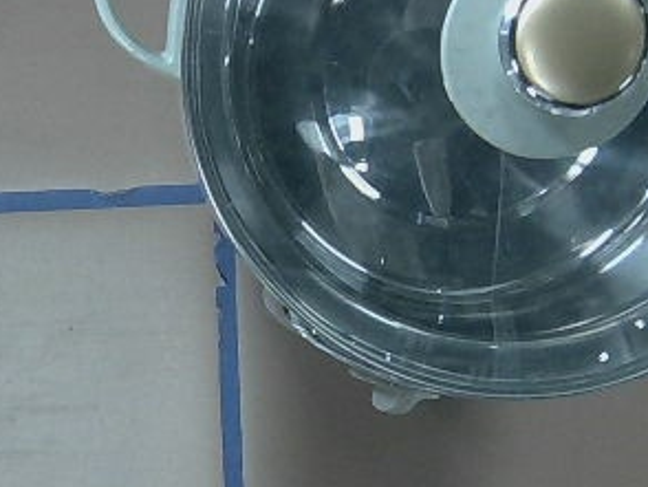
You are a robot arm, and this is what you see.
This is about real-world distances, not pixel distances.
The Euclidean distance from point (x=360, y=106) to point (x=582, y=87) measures thirteen centimetres.
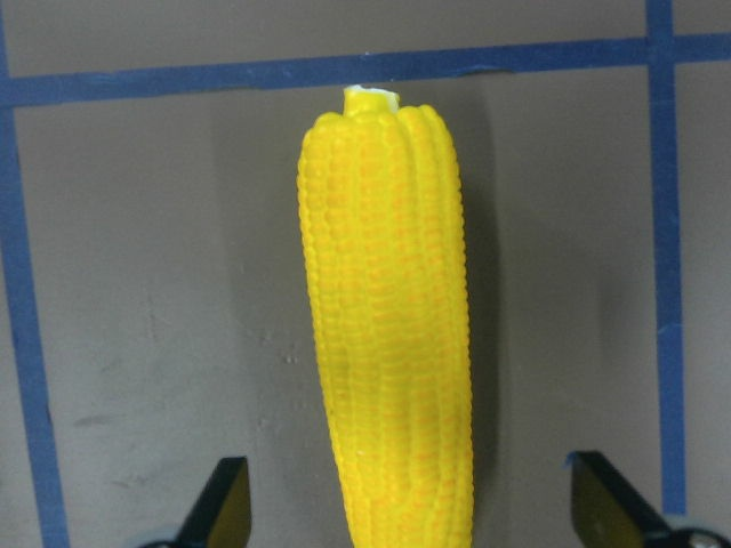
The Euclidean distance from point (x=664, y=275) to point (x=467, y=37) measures eleven centimetres.
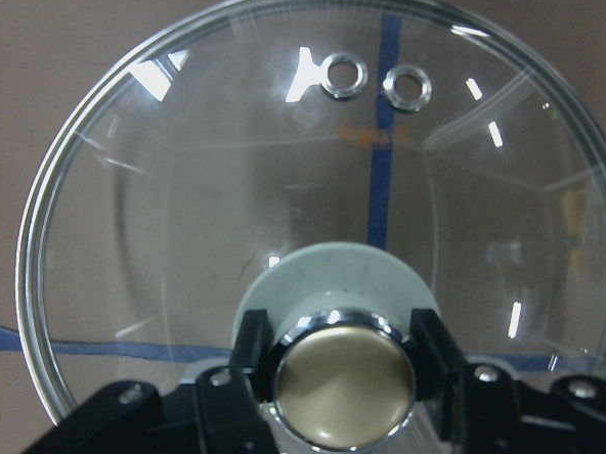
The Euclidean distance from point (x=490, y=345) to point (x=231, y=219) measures fifteen centimetres.
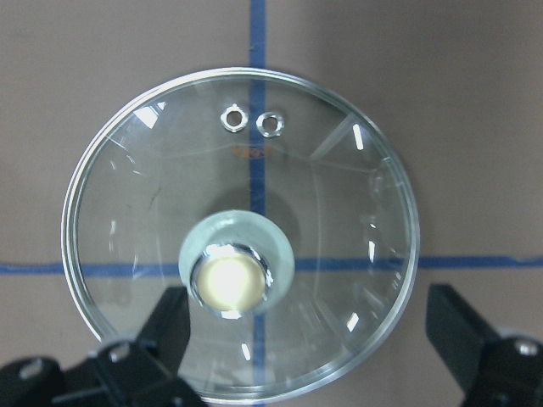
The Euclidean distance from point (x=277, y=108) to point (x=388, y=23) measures nine centimetres.
